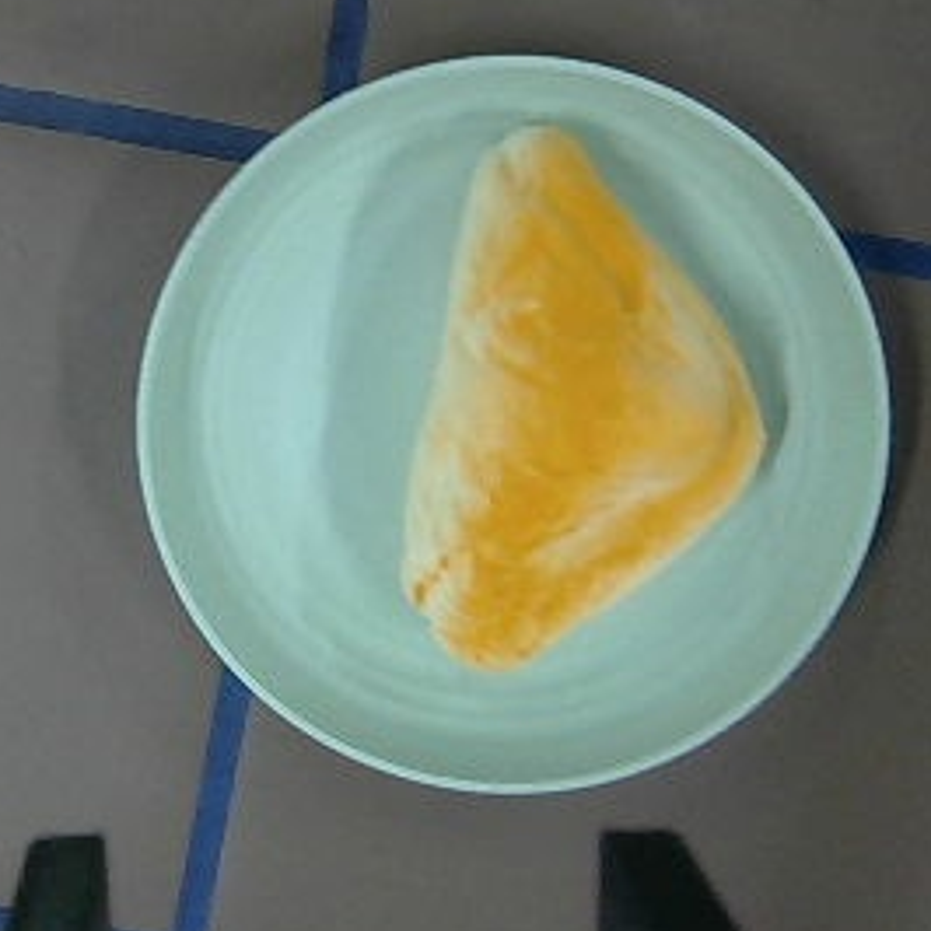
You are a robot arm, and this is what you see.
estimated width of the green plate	202 mm
